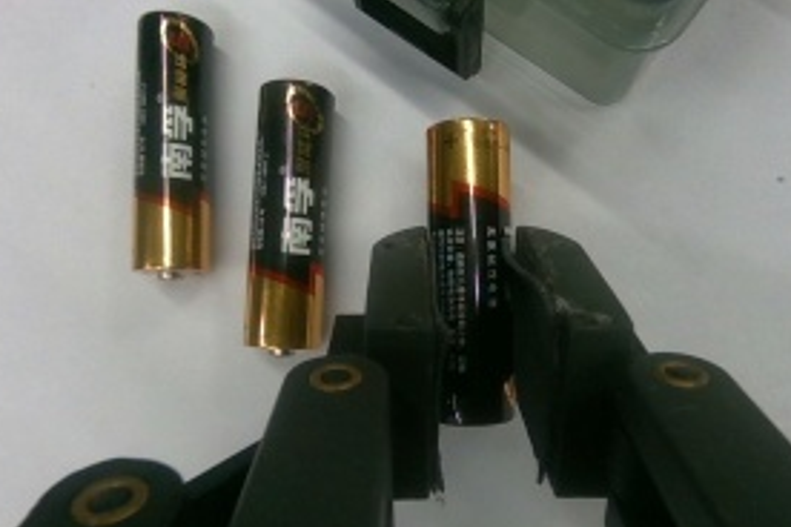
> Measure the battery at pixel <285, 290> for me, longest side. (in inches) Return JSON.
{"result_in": 1.9}
